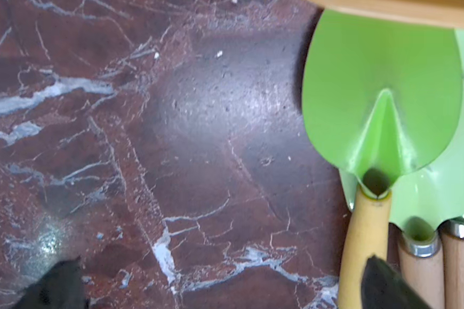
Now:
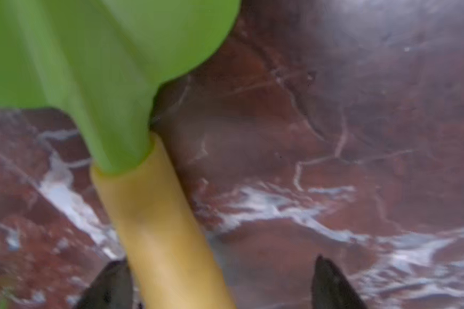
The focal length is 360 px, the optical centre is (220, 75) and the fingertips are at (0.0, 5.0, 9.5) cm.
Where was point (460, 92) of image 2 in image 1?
[330, 202]
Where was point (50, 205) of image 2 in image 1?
[153, 257]
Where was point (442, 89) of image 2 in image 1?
[323, 200]
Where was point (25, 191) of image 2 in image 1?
[145, 248]
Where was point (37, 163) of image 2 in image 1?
[157, 233]
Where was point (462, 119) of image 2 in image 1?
[334, 213]
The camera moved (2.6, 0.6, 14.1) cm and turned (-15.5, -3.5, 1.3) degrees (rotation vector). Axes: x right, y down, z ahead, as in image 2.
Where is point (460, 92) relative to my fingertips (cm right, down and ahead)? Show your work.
Same point in image 1: (330, 202)
Lens distortion: small
With the camera's turn undone = (330, 202) rotated by (15.5, 3.5, -1.3) degrees = (350, 99)
Shift in x = 350 − 460 = -110 px
Pixels from centre = 350 − 220 = 130 px
Depth = (focal length × move right − pixels from centre × move ahead) / shift = (360 × 2.6 − 130 × 14.1) / (-110) = (936 − 1833) / (-110) = -897 / (-110) = 8.2 cm
Right of the camera = (x − centre x) × depth / focal length = (460 − 220) × 8.2 / 360 = 5.5 cm
Down from the camera = (y − centre y) × depth / focal length = (92 − 75) × 8.2 / 360 = 0.4 cm
From the fingertips = (right, down, depth) − fingertips = (5.5, 0.4, 8.2) − (0.0, 5.0, 9.5) = (5.5, -4.6, -1.3) cm
Between the fingers? no
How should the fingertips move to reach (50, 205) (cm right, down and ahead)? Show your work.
Same point in image 1: (153, 257)
Lens distortion: small
With the camera's turn undone = (153, 257) rotated by (15.5, 3.5, -1.3) degrees = (183, 147)
Shift in x = 183 − 50 = 133 px
Pixels from centre = 183 − 220 = -37 px
Depth = (focal length × move right − pixels from centre × move ahead) / shift = (360 × 2.6 − (-37) × 14.1) / 133 = (936 − (-521.7)) / 133 = 1457.7 / 133 = 11.0 cm
Right of the camera ≈ -5.2 cm
Down from the camera ≈ 3.7 cm
From the fingertips = (right, down, depth) − fingertips = (-5.2, 3.7, 11.0) − (0.0, 5.0, 9.5) = (-5.2, -1.3, 1.5) cm
Between the fingers? no
